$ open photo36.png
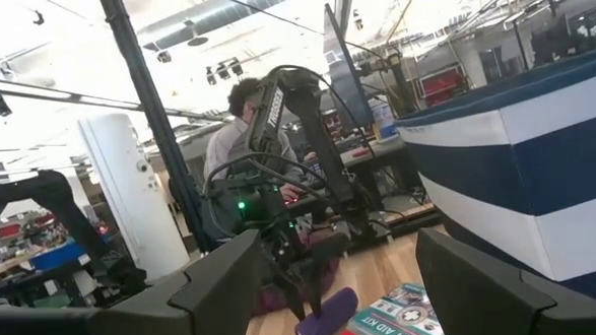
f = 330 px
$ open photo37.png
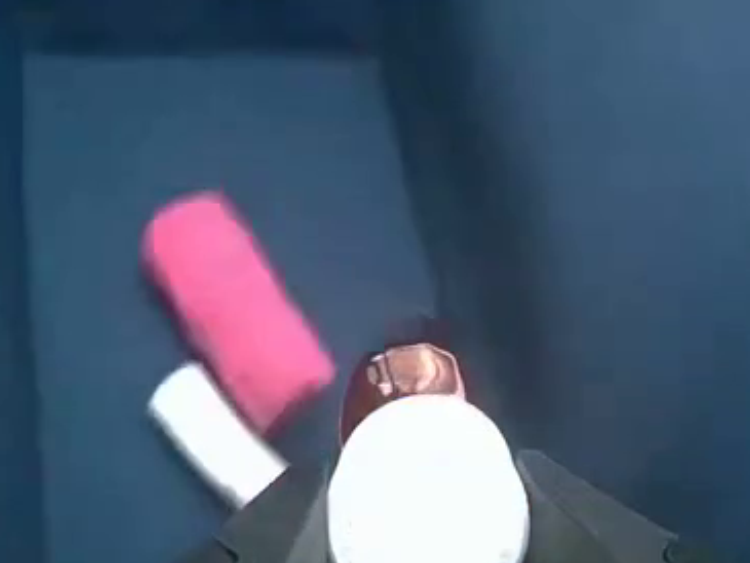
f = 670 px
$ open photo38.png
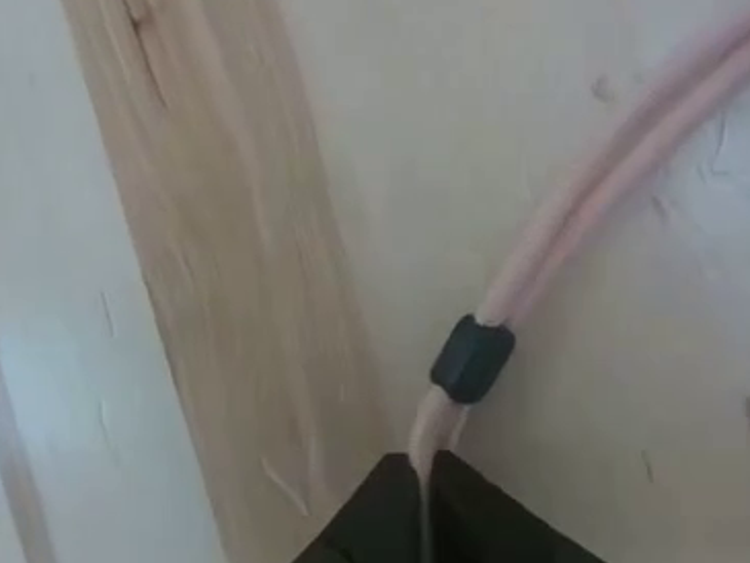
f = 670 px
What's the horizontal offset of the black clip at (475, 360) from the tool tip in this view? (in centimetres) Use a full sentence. The lateral move that lines the hand up with the black clip at (475, 360) is 0.8 cm right.
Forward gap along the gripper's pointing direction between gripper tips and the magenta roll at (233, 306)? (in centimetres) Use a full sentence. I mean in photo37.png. The remaining forward travel before the fingers are even with the magenta roll at (233, 306) is 17.5 cm.
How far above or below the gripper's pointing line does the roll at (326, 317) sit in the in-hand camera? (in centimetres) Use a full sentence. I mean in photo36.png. In the gripper's frame, the roll at (326, 317) sits relative to its pointing line, up or down, at 29.2 cm down.
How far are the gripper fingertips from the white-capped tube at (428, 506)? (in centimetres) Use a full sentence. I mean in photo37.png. The separation between the fingertips and the white-capped tube at (428, 506) measures 2.2 cm.
